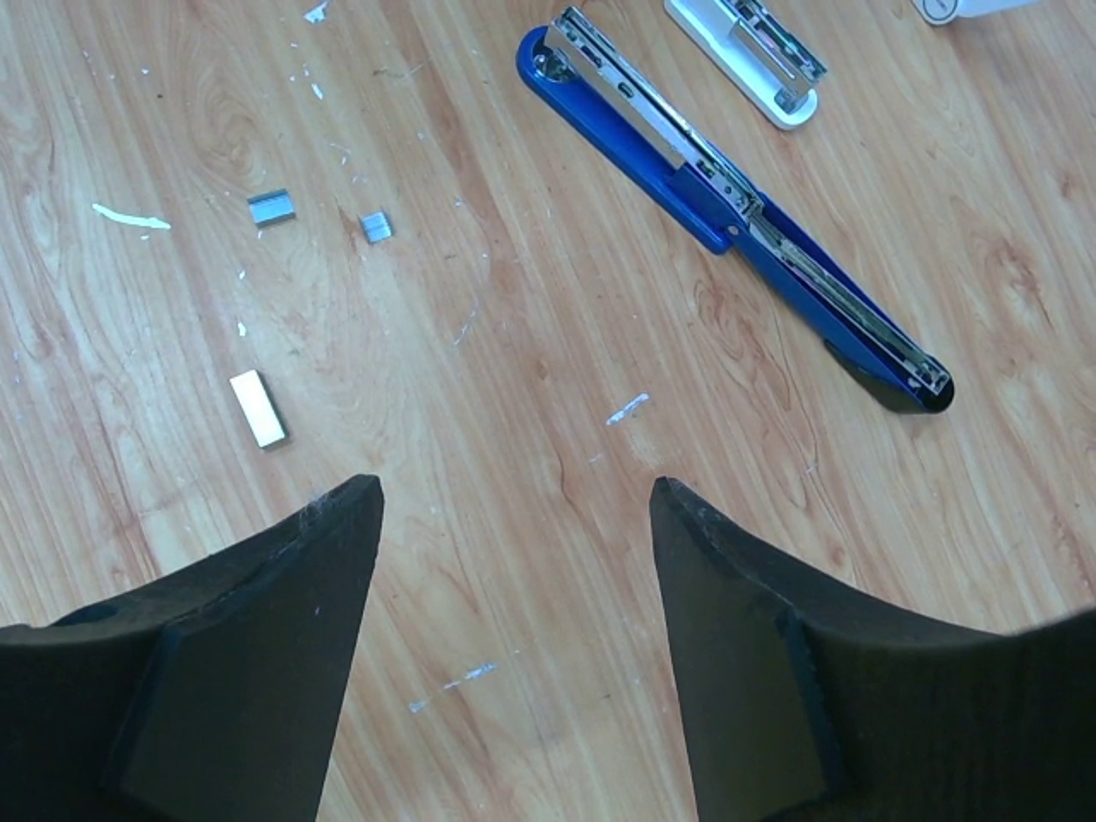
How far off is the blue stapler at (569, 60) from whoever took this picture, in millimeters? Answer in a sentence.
The blue stapler at (569, 60) has a depth from the camera of 333 mm.
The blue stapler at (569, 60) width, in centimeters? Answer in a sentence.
The width of the blue stapler at (569, 60) is 3.7 cm.
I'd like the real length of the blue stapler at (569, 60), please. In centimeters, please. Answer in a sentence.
The actual length of the blue stapler at (569, 60) is close to 28.5 cm.
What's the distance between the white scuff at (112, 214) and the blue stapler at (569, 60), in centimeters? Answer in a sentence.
distance from the white scuff at (112, 214) to the blue stapler at (569, 60) is roughly 23.0 cm
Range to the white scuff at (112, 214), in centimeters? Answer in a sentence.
The camera is separated from the white scuff at (112, 214) by 30.2 cm.
